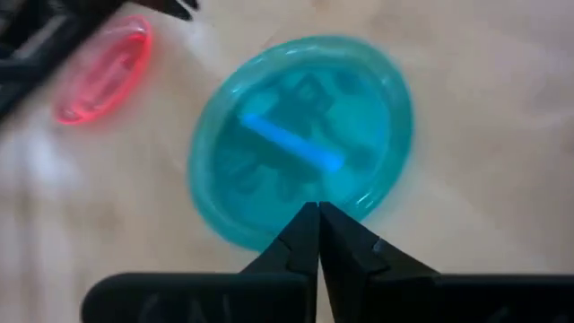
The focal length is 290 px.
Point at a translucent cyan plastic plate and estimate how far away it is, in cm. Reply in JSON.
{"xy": [301, 135], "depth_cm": 19.7}
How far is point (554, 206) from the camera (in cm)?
12.9
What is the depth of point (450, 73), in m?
0.175
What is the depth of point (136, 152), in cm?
26.9
